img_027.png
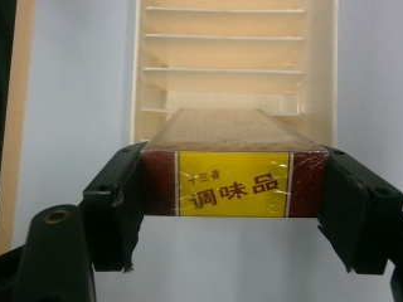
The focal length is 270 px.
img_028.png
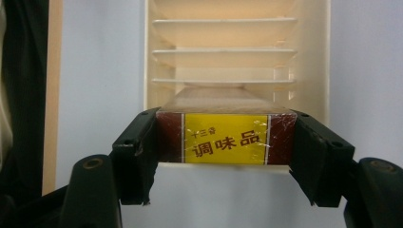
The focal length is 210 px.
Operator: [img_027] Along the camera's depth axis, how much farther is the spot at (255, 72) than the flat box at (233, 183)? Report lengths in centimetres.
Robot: I'd say 11.7 centimeters.
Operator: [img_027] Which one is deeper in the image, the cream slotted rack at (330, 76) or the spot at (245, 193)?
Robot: I'd go with the cream slotted rack at (330, 76).
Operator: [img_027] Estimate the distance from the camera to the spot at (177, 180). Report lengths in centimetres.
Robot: About 8.6 centimeters from the camera.
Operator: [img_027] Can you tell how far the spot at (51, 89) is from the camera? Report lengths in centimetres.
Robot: I'd estimate 27.4 centimeters.
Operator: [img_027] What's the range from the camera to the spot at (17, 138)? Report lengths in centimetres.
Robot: Estimated at 27.8 centimeters.
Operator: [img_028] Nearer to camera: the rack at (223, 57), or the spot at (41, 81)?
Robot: The rack at (223, 57) is closest.
